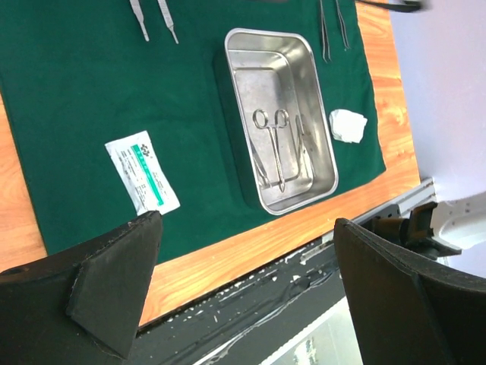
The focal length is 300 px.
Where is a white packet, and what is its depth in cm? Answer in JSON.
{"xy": [132, 153], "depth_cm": 31.7}
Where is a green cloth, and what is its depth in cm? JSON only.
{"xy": [85, 84], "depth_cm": 29.6}
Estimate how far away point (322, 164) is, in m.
0.467
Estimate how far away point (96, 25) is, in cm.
30.6
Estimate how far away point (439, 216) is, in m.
0.455
